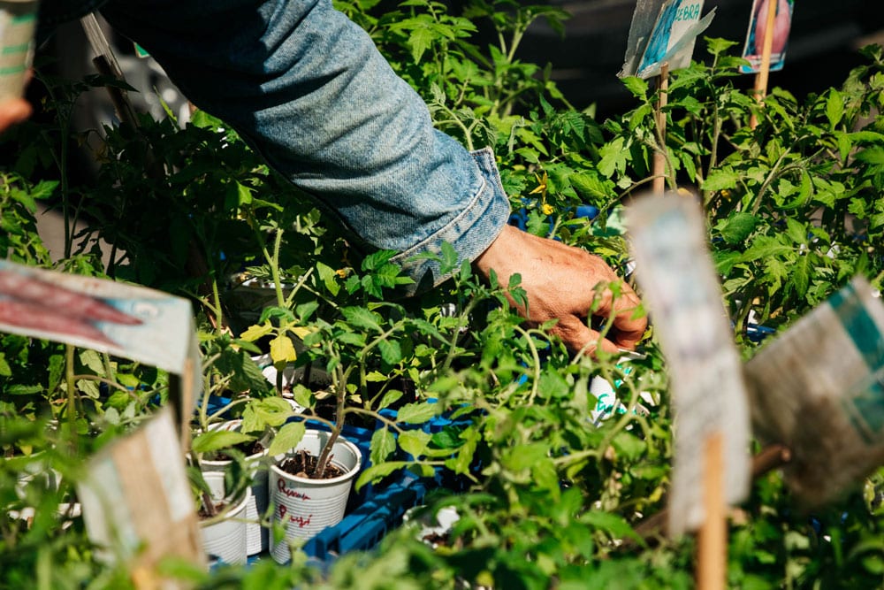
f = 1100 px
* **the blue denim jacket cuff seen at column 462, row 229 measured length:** 0.128 meters.
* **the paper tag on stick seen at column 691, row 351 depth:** 0.522 meters.
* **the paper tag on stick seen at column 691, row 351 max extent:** 0.157 meters.
